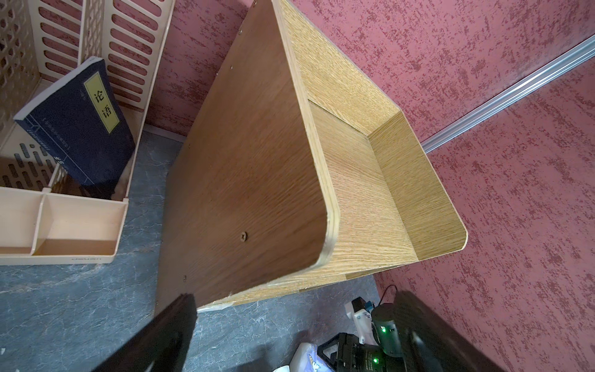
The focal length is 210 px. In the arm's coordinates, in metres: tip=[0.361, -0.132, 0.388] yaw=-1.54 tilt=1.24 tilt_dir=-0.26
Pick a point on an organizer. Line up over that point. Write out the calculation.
Organizer: at (59, 226)
Going straight down, the gripper lands at: (140, 343)
Gap right in the image ≈ -0.161 m
Gap up in the image ≈ 0.130 m
Image right, in the arm's axes = (cos(yaw), sin(yaw)) = (cos(-1.54), sin(-1.54)) = (0.031, -1.000)
Image up, in the arm's axes = (-sin(yaw), cos(yaw)) = (1.000, 0.031)
Move = gap right * image right + gap up * image up = -0.161 * (0.031, -1.000) + 0.130 * (1.000, 0.031) = (0.125, 0.165) m
Target = tip + move = (0.361, -0.132) + (0.125, 0.165) = (0.486, 0.033) m
Length of the move = sqrt(0.125^2 + 0.165^2) = 0.207 m
Lined up before moving (within 0.02 m)? 0.207 >= 0.02, so no
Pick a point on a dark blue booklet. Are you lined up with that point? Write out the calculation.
Dark blue booklet: at (73, 119)
Going straight down, the gripper lands at: (140, 343)
Gap right in the image ≈ -0.187 m
Gap up in the image ≈ 0.218 m
Image right, in the arm's axes = (cos(yaw), sin(yaw)) = (cos(-1.54), sin(-1.54)) = (0.031, -1.000)
Image up, in the arm's axes = (-sin(yaw), cos(yaw)) = (1.000, 0.031)
Move = gap right * image right + gap up * image up = -0.187 * (0.031, -1.000) + 0.218 * (1.000, 0.031) = (0.212, 0.194) m
Target = tip + move = (0.361, -0.132) + (0.212, 0.194) = (0.573, 0.062) m
Length of the move = sqrt(0.212^2 + 0.194^2) = 0.287 m
Lined up (within 0.02 m)? 0.287 >= 0.02, so no
